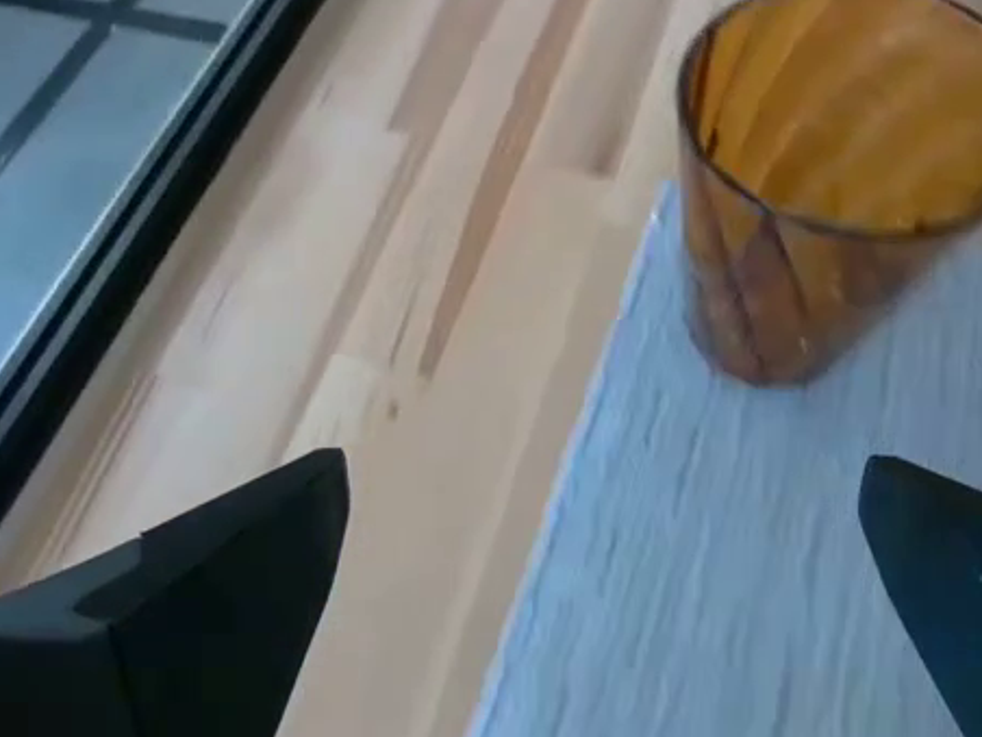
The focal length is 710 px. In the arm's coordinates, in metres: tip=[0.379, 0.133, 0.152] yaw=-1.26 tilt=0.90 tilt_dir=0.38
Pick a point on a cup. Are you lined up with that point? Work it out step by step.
Cup: at (859, 170)
Where the gripper would land, going straight down: (629, 659)
Offset right in the image ≈ 0.085 m
Offset up in the image ≈ 0.136 m
Image right, in the arm's axes = (cos(yaw), sin(yaw)) = (cos(-1.26), sin(-1.26)) = (0.306, -0.952)
Image up, in the arm's axes = (-sin(yaw), cos(yaw)) = (0.952, 0.306)
Move = offset right × image right + offset up × image up = 0.085 × (0.306, -0.952) + 0.136 × (0.952, 0.306) = (0.155, -0.039) m
New position = tip + move = (0.379, 0.133) + (0.155, -0.039) = (0.534, 0.094) m
Distance to move = √(0.155² + (-0.039)²) = 0.160 m
Lined up (within 0.02 m)? 0.160 ≥ 0.02, so no
